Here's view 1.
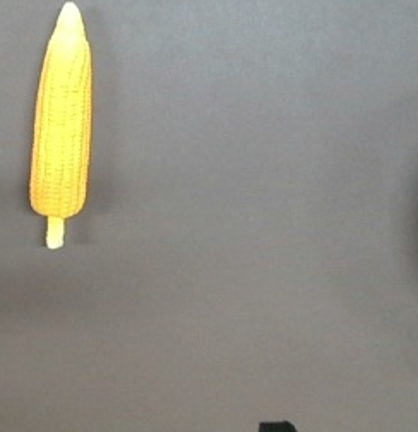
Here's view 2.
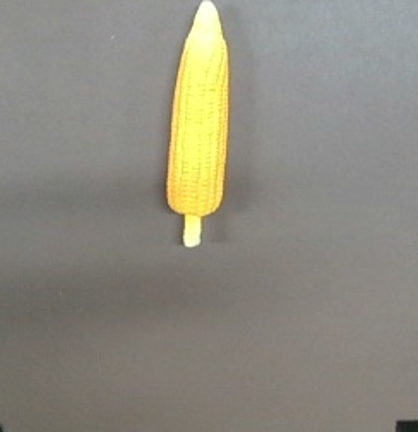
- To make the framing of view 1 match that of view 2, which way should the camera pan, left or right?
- Left
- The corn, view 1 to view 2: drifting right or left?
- Right
